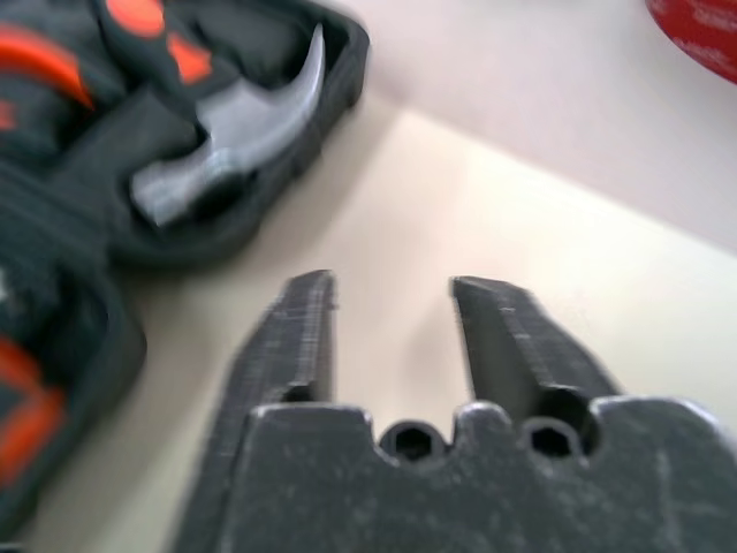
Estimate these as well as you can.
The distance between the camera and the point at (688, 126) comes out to 210 mm.
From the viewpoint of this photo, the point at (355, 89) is 192 mm away.
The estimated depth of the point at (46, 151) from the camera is 162 mm.
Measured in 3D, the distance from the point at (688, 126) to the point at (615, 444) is 215 mm.
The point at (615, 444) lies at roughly 55 mm from the camera.
